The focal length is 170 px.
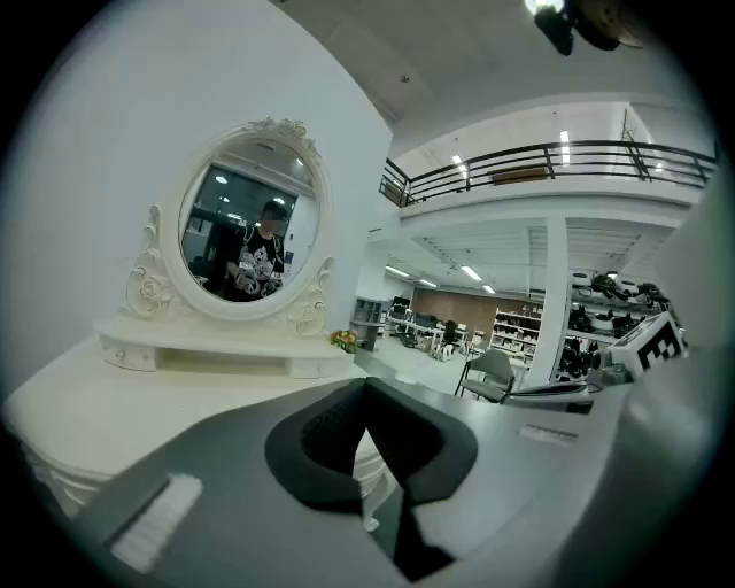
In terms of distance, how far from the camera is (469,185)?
7.939 feet

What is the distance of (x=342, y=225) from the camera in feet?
2.236

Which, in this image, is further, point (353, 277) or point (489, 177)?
point (489, 177)

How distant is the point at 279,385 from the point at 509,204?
2838mm

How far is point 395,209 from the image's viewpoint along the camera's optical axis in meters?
3.100

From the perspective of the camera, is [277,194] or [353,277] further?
[353,277]

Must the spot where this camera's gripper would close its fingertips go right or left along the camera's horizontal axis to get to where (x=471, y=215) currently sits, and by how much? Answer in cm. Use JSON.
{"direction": "right", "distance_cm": 149.6}

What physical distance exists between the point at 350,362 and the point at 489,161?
3806 millimetres

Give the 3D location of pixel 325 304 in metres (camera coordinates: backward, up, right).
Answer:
(-0.644, -0.044, -0.160)

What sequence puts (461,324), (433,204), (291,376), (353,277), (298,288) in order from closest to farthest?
(291,376), (298,288), (353,277), (433,204), (461,324)

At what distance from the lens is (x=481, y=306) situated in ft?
15.768

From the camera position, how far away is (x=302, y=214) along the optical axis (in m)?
0.579

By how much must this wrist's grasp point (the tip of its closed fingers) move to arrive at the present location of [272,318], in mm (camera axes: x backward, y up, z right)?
(-422, -31, -324)

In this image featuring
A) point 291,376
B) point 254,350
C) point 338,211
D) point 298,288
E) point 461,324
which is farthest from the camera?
point 461,324

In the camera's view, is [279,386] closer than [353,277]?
Yes

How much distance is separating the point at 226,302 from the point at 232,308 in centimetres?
2.7

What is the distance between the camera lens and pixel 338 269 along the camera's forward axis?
70.3cm

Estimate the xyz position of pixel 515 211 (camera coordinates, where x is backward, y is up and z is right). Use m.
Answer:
(-1.689, 1.037, 1.866)

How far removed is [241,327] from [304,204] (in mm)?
475

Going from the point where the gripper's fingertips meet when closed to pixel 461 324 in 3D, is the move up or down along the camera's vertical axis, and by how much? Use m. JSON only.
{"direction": "down", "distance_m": 0.895}

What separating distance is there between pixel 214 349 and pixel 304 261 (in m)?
0.399

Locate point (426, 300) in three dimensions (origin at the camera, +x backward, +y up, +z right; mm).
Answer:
(-5159, -213, 1802)

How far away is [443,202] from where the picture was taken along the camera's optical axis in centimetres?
247.4

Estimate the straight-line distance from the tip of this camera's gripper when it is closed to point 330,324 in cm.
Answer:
62.5

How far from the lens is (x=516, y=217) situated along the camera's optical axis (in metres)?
1.688

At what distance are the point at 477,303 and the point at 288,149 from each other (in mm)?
5749

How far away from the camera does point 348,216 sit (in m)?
0.694
